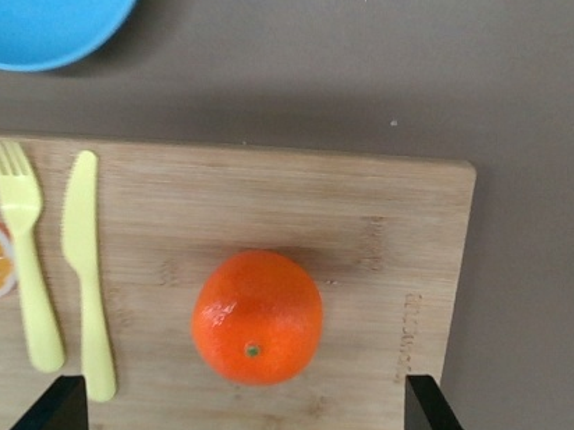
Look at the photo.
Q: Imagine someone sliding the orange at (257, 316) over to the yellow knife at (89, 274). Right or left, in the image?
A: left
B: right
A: A: left
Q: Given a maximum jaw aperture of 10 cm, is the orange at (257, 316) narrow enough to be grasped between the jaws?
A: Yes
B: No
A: A: Yes
